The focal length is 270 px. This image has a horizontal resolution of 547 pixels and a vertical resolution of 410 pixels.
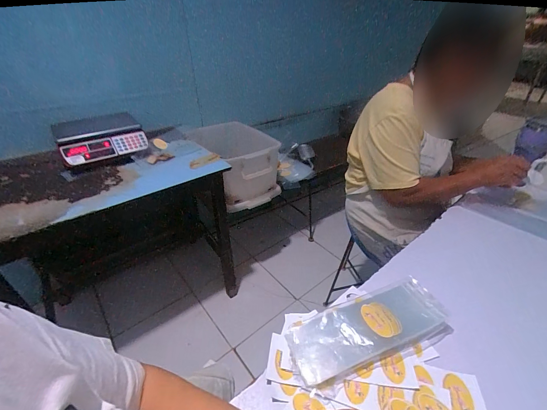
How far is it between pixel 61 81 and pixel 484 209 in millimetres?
1597

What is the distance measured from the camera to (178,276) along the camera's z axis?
1.494 metres

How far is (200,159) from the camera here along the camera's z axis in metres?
1.097

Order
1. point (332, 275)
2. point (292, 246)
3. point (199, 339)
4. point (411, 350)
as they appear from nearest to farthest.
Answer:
point (411, 350) → point (199, 339) → point (332, 275) → point (292, 246)

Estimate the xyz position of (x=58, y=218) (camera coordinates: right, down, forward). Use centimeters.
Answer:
(-62.5, 3.9, 78.1)

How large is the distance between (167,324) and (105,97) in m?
1.112

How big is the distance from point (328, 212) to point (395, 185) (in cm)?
130.3

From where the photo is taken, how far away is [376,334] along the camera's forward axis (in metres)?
0.453

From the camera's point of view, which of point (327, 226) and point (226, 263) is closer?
point (226, 263)

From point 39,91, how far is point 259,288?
4.364ft

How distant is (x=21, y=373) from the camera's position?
182 millimetres

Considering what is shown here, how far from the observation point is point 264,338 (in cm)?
127.0

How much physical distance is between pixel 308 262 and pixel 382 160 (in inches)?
41.34

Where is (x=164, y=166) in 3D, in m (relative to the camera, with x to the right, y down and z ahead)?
(-0.418, -0.147, 1.030)

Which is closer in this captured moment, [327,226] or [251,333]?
[251,333]

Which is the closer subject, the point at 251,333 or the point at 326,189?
the point at 251,333

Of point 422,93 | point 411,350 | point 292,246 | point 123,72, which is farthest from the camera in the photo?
point 292,246

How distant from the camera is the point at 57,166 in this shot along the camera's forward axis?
3.198 ft

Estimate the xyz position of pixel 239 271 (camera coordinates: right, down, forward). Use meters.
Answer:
(-0.206, 0.401, 1.620)

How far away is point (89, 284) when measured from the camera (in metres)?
0.925

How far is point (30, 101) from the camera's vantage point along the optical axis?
101.1 cm

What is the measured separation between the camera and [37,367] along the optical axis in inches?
7.46

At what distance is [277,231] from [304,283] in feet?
1.297
